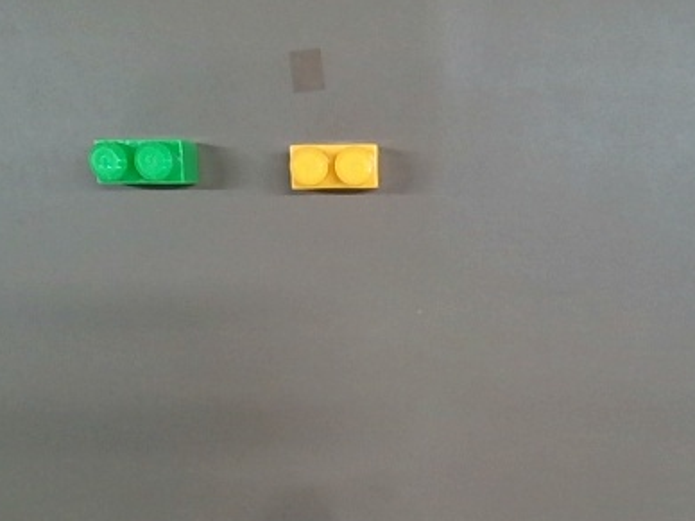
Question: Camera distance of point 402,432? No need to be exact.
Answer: around 564 mm

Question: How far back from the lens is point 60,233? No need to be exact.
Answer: around 569 mm

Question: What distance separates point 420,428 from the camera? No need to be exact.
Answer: around 562 mm

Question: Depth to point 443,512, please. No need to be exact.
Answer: around 568 mm

